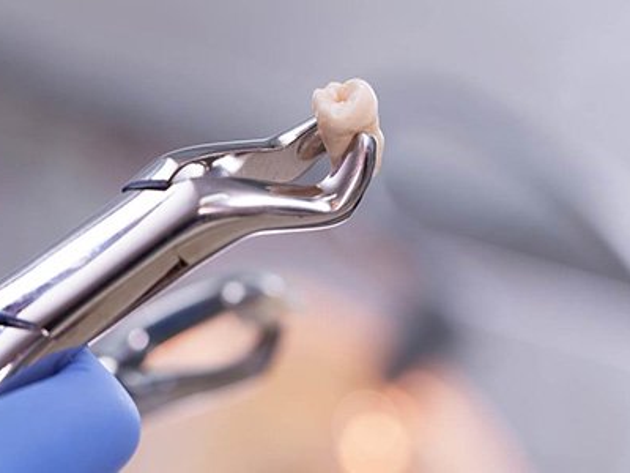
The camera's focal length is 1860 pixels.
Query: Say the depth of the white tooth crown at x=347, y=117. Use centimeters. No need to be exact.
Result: 28
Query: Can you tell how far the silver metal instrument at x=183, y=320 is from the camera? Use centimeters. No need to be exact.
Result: 40
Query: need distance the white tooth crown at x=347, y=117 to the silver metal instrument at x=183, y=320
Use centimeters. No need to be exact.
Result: 13
